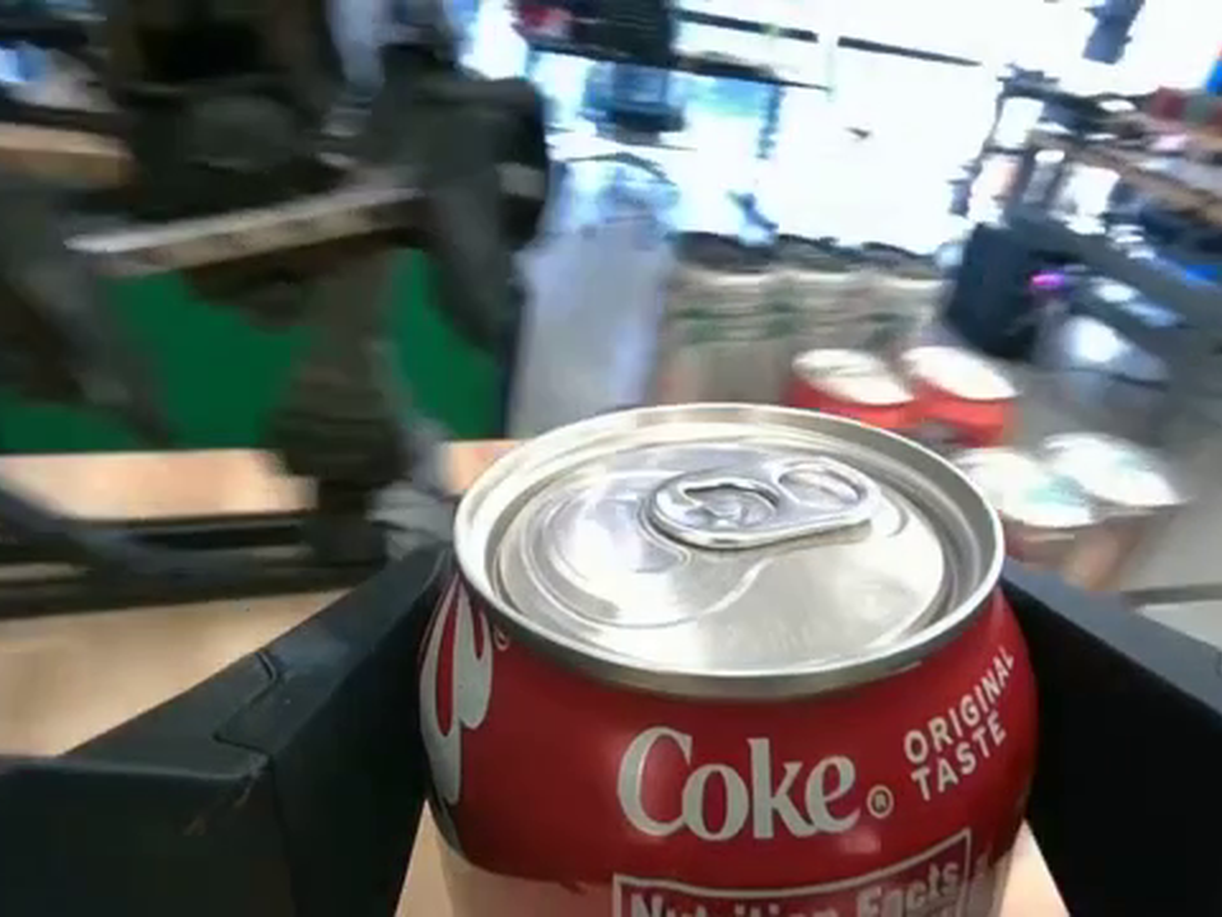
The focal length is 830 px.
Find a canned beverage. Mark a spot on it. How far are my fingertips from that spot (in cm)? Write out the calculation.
Where the fingertips would meet: at (733, 589), depth: about 10.9 cm
Canned beverage: at (726, 689), depth: about 7.0 cm
Ahead = object depth - fingertip depth = 7.0 - 10.9 = -3.9 cm
Right of the fingertips: about -0.4 cm
Down from the fingertips: about 0.2 cm
Straight-line distance = sqrt(ahead^2 + right^2 + down^2) = sqrt((-3.9)^2 + (-0.4)^2 + 0.2^2) = 3.9 cm
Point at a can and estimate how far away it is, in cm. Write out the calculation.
Pixel: (966, 393)
Opposite edges: (901, 367), (1008, 421)
Apparent size = sqrt((1008 - 901)^2 + (421 - 367)^2) = 120 px
Physical size: about 6.0 cm
Depth = focal length * physical size / apparent size = 830 * 6.0 / 120 = 41.5 cm
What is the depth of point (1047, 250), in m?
3.150
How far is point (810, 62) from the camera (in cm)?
415.9
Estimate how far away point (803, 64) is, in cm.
414.8
